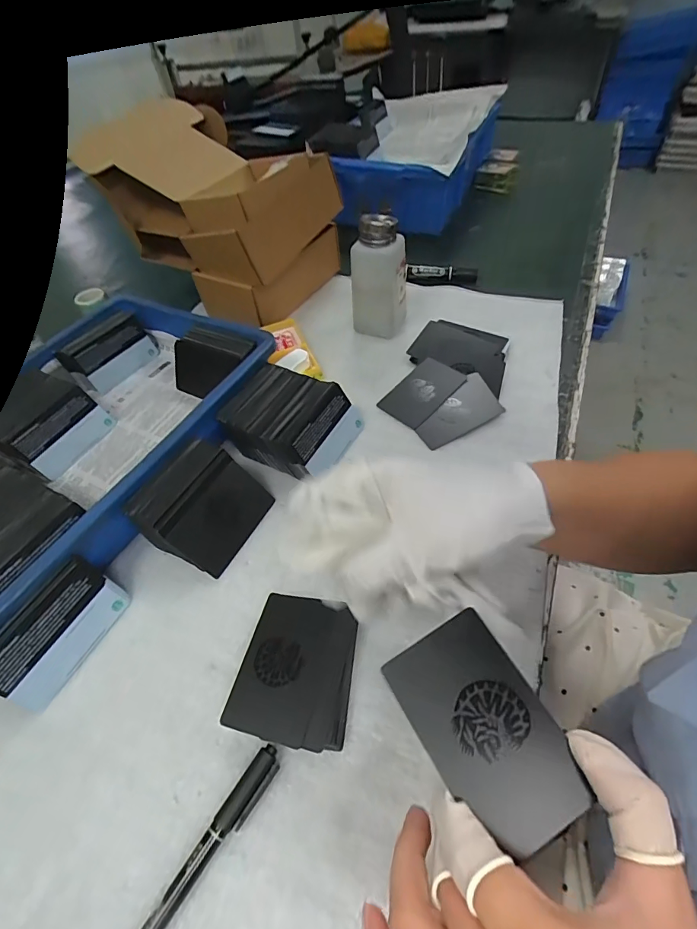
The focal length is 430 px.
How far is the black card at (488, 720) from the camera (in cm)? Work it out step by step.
Edges: (419, 641), (560, 836)
Real span ≈ 10.5 cm
Span in pixels = √((560 - 419)² + (836 - 641)²) = 241 px
Distance = focal length × real span / span in pixels = 430 × 10.5 / 241 = 18.7 cm
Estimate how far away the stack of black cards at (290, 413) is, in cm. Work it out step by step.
Edges: (247, 381), (337, 462)
Real span ≈ 11.5 cm
Span in pixels = √((337 - 247)² + (462 - 381)²) = 121 px
Distance = focal length × real span / span in pixels = 430 × 11.5 / 121 = 40.9 cm
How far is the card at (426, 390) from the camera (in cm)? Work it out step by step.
Edges: (394, 418), (448, 367)
Real span ≈ 8.0 cm
Span in pixels = √((448 - 394)² + (418 - 367)²) = 74 px
Distance = focal length × real span / span in pixels = 430 × 8.0 / 74 = 46.5 cm
